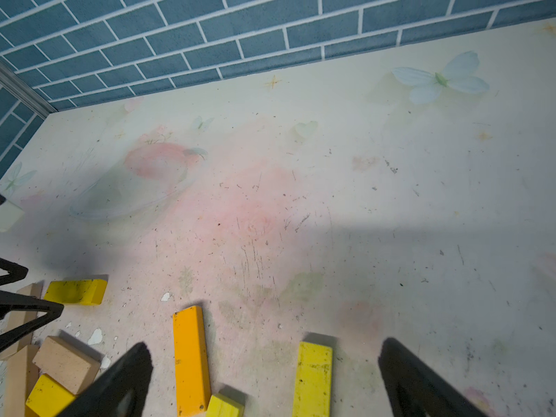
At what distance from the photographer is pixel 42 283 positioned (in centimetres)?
33.1

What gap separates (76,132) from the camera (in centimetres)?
53.3

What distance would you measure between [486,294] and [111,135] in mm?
648

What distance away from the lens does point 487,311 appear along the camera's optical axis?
21.2 centimetres

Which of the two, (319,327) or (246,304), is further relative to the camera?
(246,304)

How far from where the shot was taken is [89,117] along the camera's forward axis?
0.55 m

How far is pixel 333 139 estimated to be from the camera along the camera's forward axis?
34.2 centimetres

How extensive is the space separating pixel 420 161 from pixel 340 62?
0.23 meters

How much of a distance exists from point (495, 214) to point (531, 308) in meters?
0.08

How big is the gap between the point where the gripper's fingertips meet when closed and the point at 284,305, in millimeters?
159

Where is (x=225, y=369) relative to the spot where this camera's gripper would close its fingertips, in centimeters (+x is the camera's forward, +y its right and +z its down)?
(13.4, -4.6, 9.8)

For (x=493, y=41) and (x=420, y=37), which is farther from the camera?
(x=420, y=37)

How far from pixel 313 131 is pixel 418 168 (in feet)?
0.47

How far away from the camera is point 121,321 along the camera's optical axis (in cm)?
27.5

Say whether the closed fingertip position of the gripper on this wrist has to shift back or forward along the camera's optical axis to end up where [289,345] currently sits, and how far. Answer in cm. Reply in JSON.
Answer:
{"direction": "forward", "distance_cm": 13.4}

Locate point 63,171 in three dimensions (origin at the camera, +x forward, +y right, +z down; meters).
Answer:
(0.465, -0.462, -0.074)

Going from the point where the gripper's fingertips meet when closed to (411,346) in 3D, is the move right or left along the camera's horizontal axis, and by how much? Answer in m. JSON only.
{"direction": "right", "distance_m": 0.121}

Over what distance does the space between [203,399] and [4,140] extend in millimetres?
814

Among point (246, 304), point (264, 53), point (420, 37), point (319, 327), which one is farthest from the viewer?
point (264, 53)

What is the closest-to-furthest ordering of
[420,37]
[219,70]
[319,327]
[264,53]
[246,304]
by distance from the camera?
[319,327], [246,304], [420,37], [264,53], [219,70]

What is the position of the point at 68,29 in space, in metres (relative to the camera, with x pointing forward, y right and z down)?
(0.465, -0.441, -0.351)

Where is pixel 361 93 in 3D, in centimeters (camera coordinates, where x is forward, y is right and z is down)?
(37.2, 12.4, -16.2)

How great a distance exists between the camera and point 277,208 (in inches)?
12.02

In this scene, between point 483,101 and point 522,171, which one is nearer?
point 522,171

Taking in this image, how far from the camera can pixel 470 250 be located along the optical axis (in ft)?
0.78

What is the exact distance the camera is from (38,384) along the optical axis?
24.2cm

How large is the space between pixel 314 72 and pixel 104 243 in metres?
0.44
